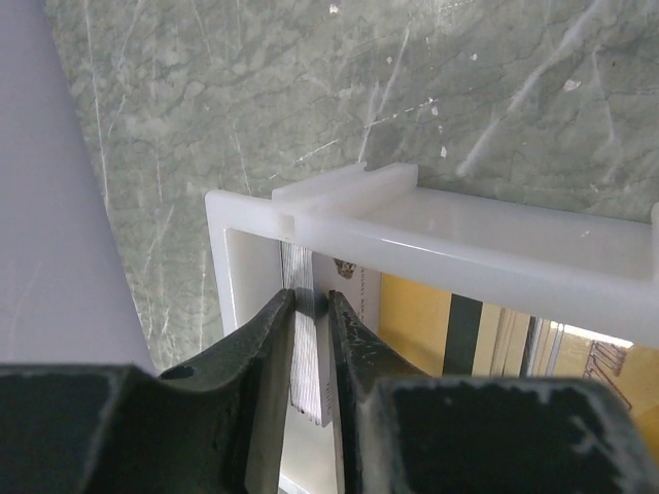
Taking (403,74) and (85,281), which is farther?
(85,281)

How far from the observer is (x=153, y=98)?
0.258 metres

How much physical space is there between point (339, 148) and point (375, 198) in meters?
0.055

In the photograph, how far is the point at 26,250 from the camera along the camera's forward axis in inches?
12.93

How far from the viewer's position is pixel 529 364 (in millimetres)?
153

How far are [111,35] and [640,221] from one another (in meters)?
0.308

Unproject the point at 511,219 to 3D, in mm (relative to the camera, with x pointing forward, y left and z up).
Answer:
(132, -60, 10)

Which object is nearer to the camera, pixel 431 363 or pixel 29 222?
pixel 431 363

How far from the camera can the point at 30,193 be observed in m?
0.326

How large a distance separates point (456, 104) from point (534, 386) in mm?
137

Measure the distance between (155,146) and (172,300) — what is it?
0.127 m

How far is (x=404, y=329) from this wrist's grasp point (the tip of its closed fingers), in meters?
0.049

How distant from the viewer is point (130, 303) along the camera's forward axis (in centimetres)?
39.3

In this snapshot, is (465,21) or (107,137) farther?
(107,137)

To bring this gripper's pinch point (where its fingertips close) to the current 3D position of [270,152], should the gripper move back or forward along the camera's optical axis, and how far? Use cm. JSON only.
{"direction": "forward", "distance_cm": 6.4}

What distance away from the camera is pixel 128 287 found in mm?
388

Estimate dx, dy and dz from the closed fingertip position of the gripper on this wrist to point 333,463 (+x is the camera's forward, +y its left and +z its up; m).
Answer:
(0.012, -0.001, -0.067)

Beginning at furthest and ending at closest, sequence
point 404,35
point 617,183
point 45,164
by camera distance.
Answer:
point 45,164, point 404,35, point 617,183

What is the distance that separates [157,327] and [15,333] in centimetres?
10.8

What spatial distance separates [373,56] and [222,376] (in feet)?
0.460

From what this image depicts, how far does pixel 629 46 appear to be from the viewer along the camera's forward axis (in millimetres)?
116

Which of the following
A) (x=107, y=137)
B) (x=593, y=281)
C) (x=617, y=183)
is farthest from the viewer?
(x=107, y=137)

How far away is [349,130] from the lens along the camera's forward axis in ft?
0.591

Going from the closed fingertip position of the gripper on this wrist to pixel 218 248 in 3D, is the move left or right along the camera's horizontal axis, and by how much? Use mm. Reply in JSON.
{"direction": "left", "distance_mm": 40}

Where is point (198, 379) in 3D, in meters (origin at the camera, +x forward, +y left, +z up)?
(0.070, 0.023, -0.023)

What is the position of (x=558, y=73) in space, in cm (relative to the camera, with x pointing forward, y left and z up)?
(12.8, -7.4, 5.6)

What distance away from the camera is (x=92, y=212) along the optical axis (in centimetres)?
36.0
